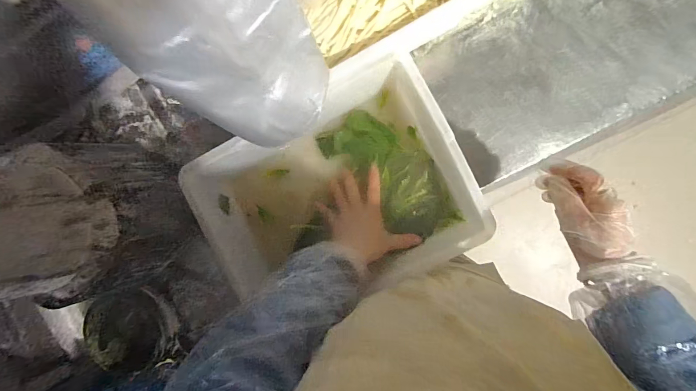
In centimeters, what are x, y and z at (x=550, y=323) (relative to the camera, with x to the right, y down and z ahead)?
(17.5, 11.0, 30.3)

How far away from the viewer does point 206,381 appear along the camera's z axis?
0.887ft

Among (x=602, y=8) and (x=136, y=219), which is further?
(x=602, y=8)

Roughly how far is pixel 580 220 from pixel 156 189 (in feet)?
1.716

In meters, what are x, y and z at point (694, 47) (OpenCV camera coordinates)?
(0.485, -0.207, 0.491)

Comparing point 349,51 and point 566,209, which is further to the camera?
point 349,51

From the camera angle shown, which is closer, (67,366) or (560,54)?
(560,54)

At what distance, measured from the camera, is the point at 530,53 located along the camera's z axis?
1.687 feet

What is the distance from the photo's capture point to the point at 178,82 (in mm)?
259

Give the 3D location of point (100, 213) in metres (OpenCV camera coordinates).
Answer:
(-0.290, 0.021, 0.411)

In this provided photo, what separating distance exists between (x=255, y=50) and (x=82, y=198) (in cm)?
28.0

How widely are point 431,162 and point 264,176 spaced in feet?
0.862

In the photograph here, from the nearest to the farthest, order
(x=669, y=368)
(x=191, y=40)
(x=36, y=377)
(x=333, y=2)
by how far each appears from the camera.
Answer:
(x=191, y=40) < (x=669, y=368) < (x=333, y=2) < (x=36, y=377)

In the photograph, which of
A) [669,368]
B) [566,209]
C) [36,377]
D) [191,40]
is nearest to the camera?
[191,40]

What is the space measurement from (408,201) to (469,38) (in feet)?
0.856

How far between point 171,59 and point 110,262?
31.5cm

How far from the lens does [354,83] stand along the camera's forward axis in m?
0.481

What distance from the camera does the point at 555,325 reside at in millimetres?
300

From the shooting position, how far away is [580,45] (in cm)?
50.4

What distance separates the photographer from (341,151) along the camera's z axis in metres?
0.543

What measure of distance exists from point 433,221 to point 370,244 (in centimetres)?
9.9

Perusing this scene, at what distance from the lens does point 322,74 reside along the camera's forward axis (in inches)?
14.47

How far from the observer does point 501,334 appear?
11.41 inches
